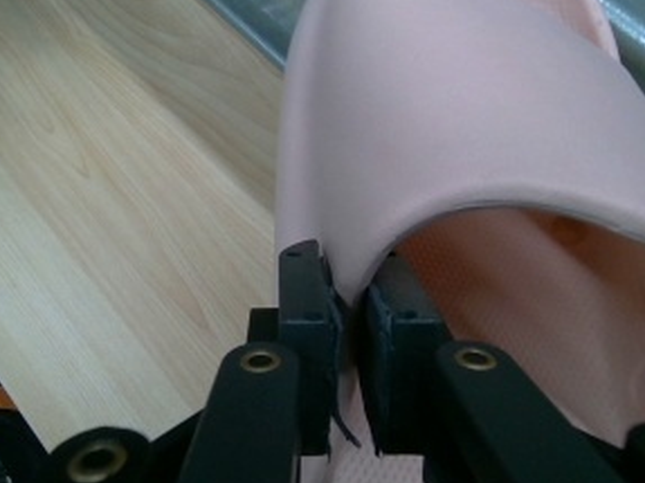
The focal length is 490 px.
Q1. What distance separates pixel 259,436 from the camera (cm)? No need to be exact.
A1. 5

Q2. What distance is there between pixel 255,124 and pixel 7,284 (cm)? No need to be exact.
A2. 20

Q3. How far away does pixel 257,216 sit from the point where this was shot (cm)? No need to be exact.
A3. 34

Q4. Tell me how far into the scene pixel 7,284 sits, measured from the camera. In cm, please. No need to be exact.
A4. 32

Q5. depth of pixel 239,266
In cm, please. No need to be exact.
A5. 33

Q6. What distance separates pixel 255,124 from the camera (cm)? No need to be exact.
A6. 36

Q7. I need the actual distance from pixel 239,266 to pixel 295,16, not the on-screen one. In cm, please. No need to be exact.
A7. 21

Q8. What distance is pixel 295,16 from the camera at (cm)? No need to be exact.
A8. 39

